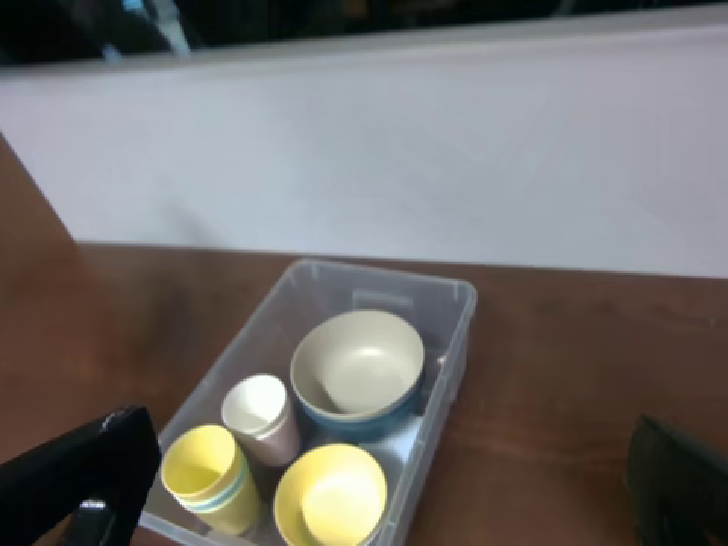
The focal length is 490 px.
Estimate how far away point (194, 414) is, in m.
0.557
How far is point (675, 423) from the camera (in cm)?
59.0
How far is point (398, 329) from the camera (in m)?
0.659
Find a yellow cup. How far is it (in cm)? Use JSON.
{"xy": [203, 472], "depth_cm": 51.8}
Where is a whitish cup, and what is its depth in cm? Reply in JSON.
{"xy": [258, 411], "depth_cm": 57.6}
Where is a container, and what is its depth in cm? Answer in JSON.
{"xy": [322, 288], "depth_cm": 72.7}
